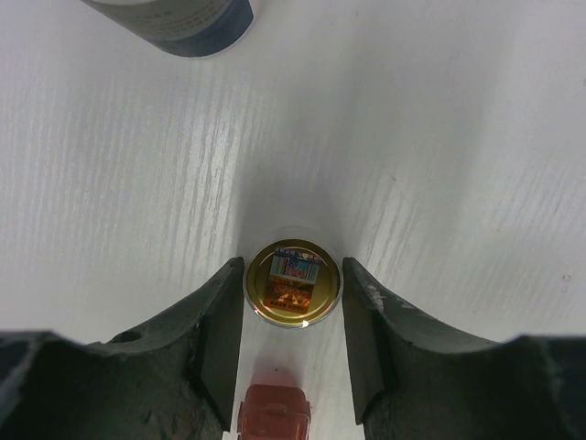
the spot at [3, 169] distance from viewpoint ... 138 mm
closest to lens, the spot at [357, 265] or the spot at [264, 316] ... the spot at [264, 316]
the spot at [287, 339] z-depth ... 159 mm
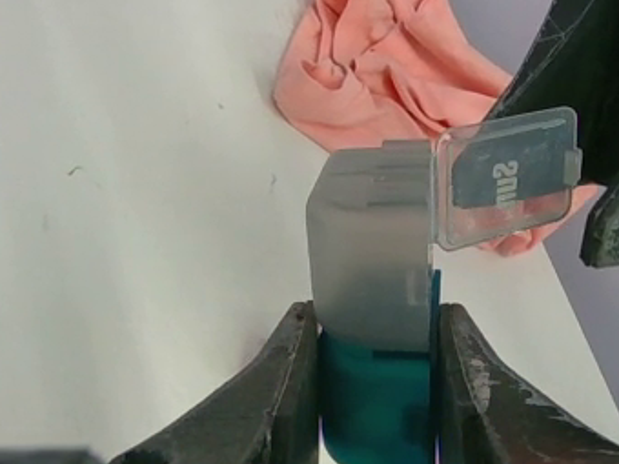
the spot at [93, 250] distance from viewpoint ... 352 mm
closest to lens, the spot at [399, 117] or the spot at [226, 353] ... the spot at [226, 353]
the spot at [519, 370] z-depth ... 569 mm
